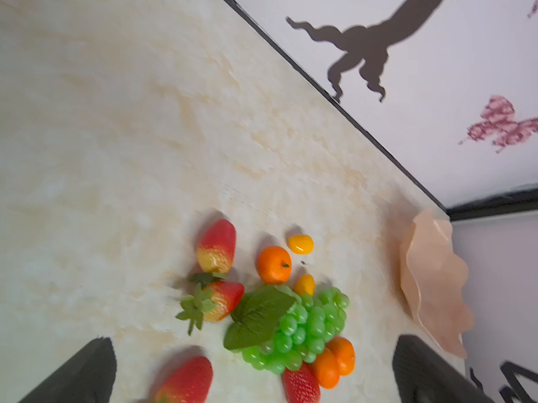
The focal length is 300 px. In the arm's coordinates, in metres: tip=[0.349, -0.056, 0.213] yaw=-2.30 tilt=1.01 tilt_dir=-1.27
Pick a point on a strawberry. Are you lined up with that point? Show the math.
Strawberry: at (181, 396)
Going straight down, the gripper lands at: (95, 325)
Gap right in the picture ~ 0.064 m
Gap up in the picture ~ -0.051 m
Picture right, in the arm's axes = (cos(yaw), sin(yaw)) = (cos(-2.30), sin(-2.30)) = (-0.666, -0.746)
Picture up, in the arm's axes = (-sin(yaw), cos(yaw)) = (0.746, -0.666)
Move = gap right * picture right + gap up * picture up = 0.064 * (-0.666, -0.746) + (-0.051) * (0.746, -0.666) = (-0.081, -0.014) m
Target = tip + move = (0.349, -0.056) + (-0.081, -0.014) = (0.268, -0.070) m
Length of the move = sqrt((-0.081)**2 + (-0.014)**2) = 0.082 m
Lined up (within 0.02 m)? 0.082 >= 0.02, so no
